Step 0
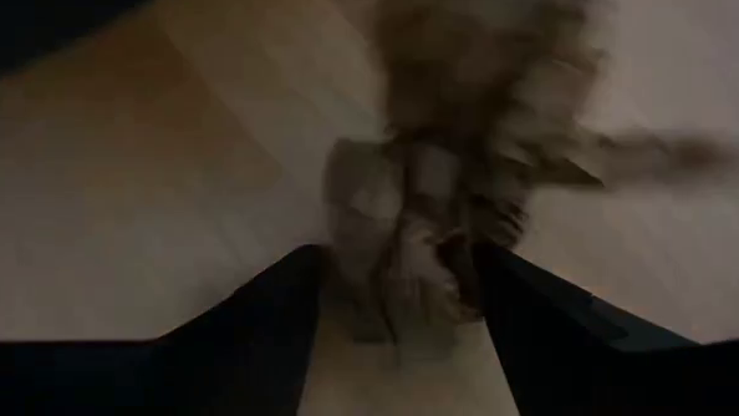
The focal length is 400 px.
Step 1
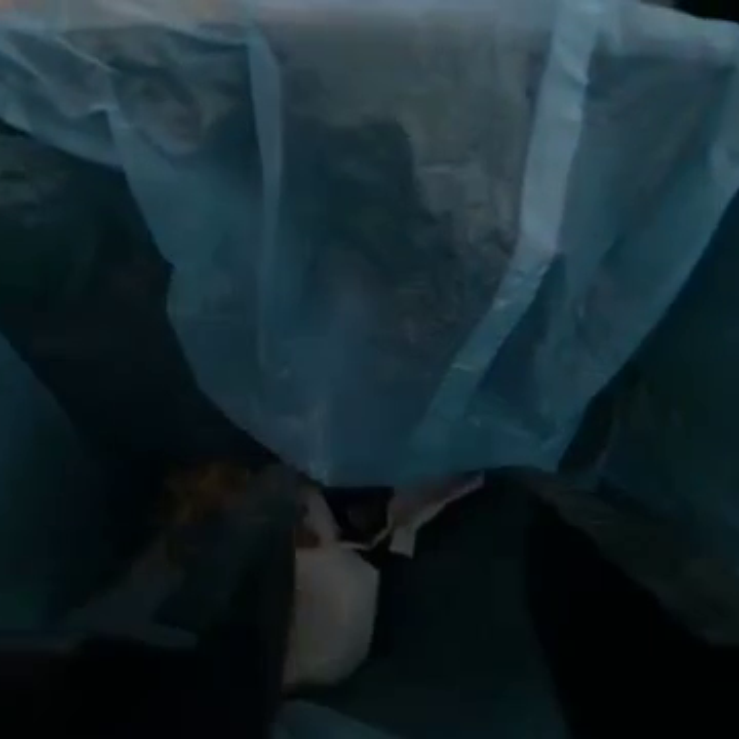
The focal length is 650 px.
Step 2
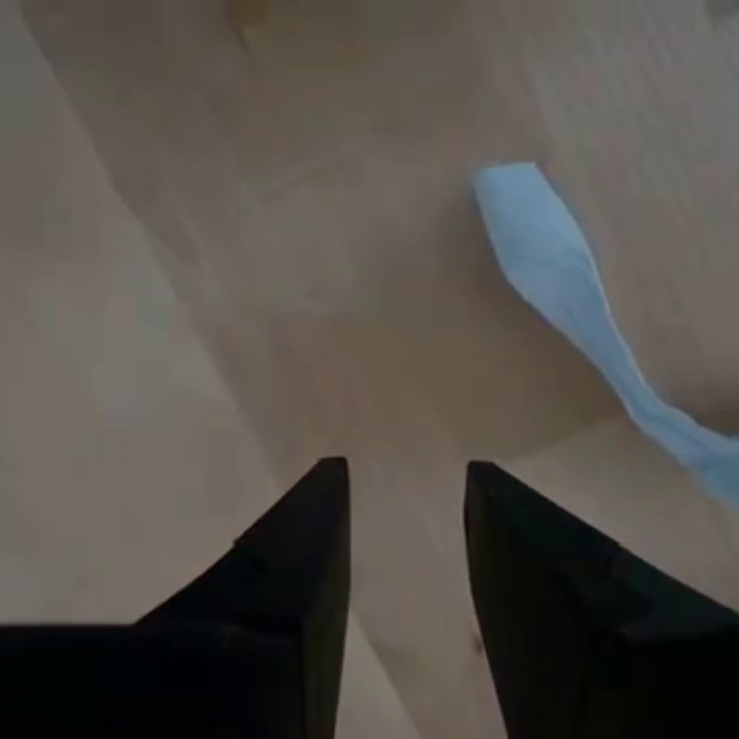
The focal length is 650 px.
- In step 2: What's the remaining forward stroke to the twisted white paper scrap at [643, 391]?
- about 55mm
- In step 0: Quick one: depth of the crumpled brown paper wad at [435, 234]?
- about 98mm
